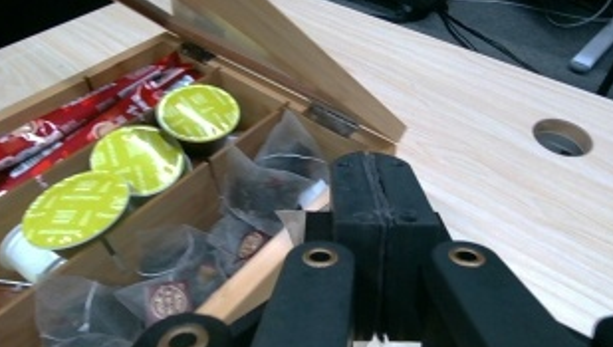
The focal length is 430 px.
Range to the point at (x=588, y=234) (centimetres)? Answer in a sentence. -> In this image, the depth of the point at (x=588, y=234) is roughly 29.7 centimetres.
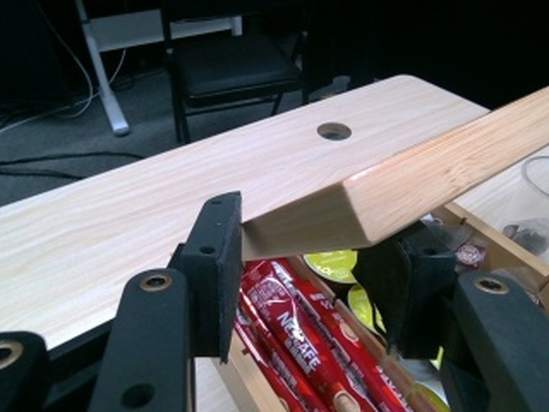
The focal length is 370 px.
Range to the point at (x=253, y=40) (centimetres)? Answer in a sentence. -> In this image, the depth of the point at (x=253, y=40) is roughly 139.2 centimetres.
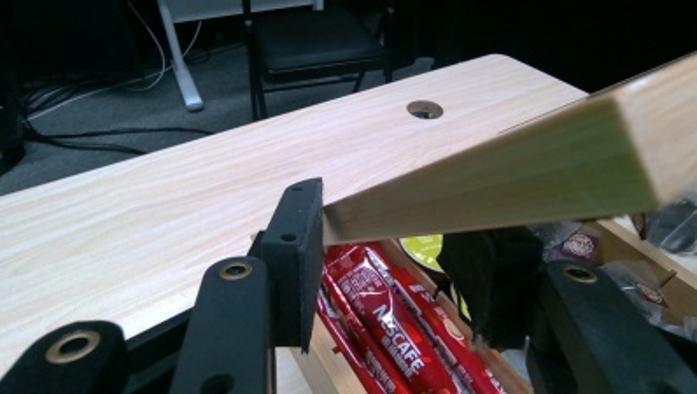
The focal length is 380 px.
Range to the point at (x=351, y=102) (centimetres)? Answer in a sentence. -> In this image, the depth of the point at (x=351, y=102) is roughly 52.4 centimetres.
